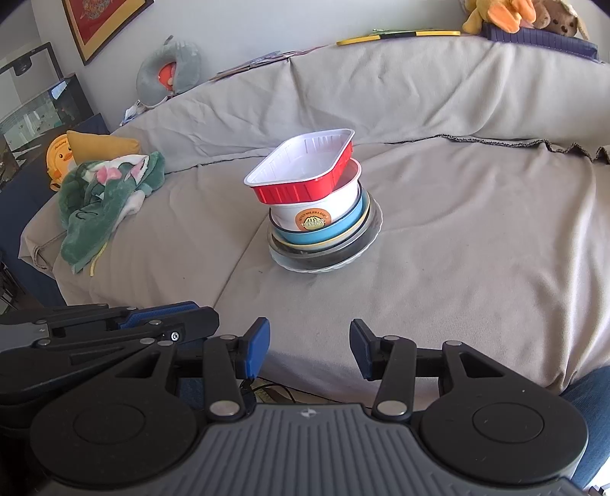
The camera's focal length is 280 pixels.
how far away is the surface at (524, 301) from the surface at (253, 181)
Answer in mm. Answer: ~387 millimetres
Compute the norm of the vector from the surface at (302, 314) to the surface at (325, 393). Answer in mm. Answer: ~121 millimetres
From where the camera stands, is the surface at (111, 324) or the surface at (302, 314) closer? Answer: the surface at (111, 324)
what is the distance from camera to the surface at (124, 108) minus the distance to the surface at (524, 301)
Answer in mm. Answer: ~916 millimetres
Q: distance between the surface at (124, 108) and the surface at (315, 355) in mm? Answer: ~1644 millimetres
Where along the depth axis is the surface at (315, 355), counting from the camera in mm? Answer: ~357 millimetres
